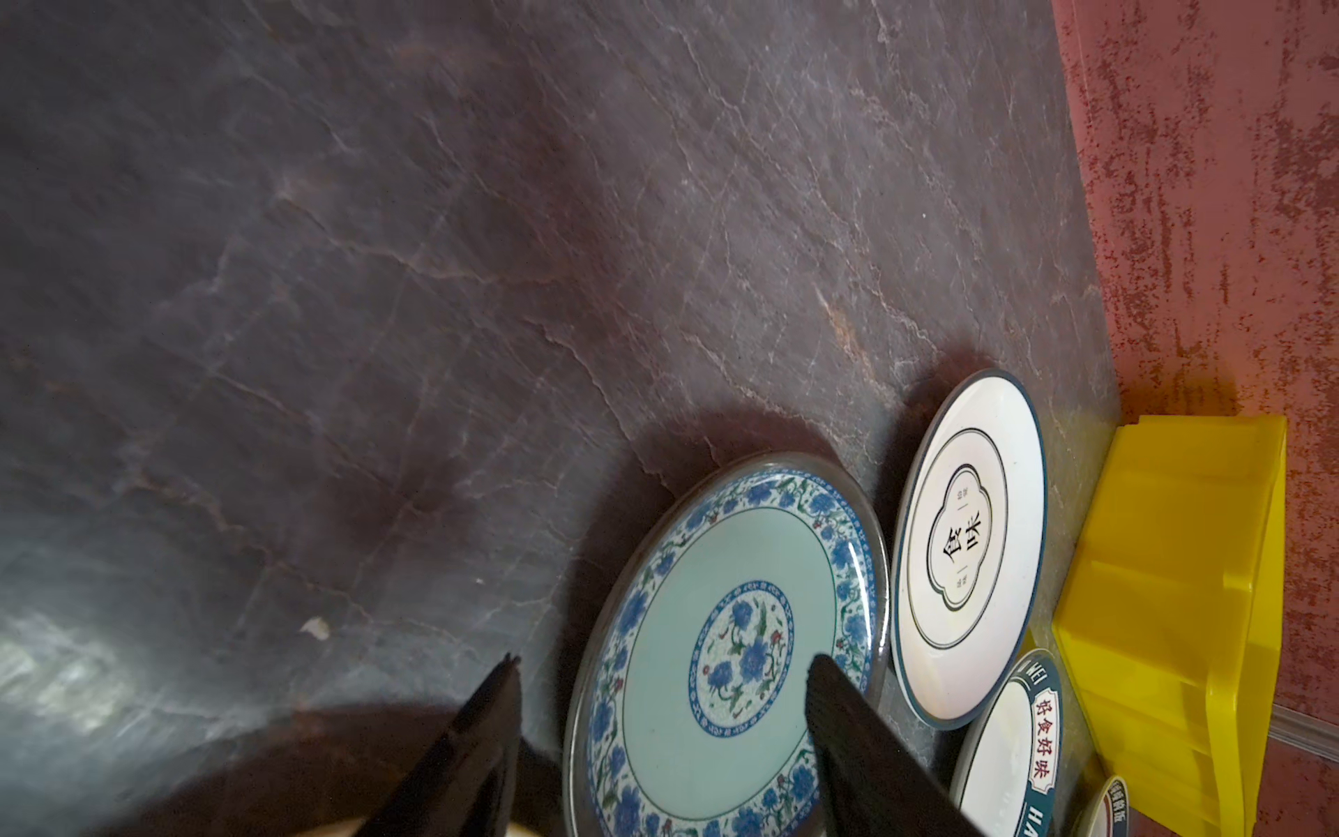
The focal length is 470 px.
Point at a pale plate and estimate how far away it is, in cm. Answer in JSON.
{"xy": [969, 538], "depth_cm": 27.9}
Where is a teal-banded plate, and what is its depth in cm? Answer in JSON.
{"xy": [1001, 792], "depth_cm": 33.4}
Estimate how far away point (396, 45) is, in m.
0.11
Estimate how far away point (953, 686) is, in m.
0.27
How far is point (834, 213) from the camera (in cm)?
19.8
